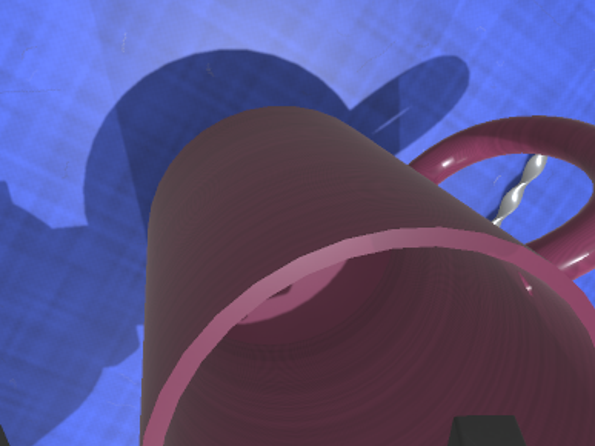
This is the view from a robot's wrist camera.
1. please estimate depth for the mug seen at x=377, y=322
From the viewpoint of this photo, the mug seen at x=377, y=322 is 208 mm away.
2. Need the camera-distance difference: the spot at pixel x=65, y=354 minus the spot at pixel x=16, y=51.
The depth offset of the spot at pixel x=65, y=354 relative to the spot at pixel x=16, y=51 is 31 mm.
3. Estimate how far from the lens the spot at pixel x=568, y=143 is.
The estimated depth of the spot at pixel x=568, y=143 from the camera is 149 mm.
